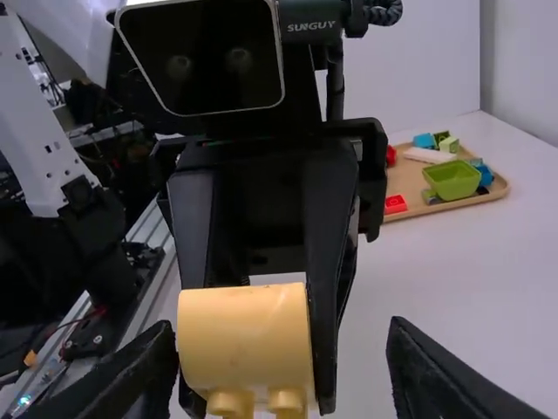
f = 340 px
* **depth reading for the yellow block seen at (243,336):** 8.0 cm
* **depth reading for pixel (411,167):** 65.3 cm
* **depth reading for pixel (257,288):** 8.5 cm
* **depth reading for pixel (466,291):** 37.5 cm
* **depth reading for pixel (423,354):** 7.2 cm
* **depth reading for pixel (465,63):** 74.4 cm
